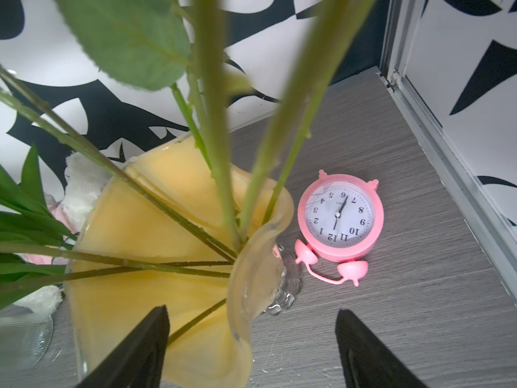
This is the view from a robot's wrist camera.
Prompt: Suppose an object were set at the exact midpoint of the pink alarm clock at (340, 218) and the yellow vase at (151, 235). Would it show up right of the pink alarm clock at (340, 218) in the image? Format: JSON
Response: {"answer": "no"}

Prompt: Which way should the pink alarm clock at (340, 218) slide to reach the nearer side edge of the photo, left or right? Format: JSON
Response: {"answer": "right"}

Prompt: Which side of the yellow vase at (151, 235) do I nudge, right or left, so it ends up farther from the middle of the image? Format: JSON
Response: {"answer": "right"}

Prompt: If a portrait-mode effect kept the foreground crisp and blurred the background, which of the pink alarm clock at (340, 218) or the yellow vase at (151, 235) would end up sharper? Format: JSON
Response: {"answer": "the yellow vase"}

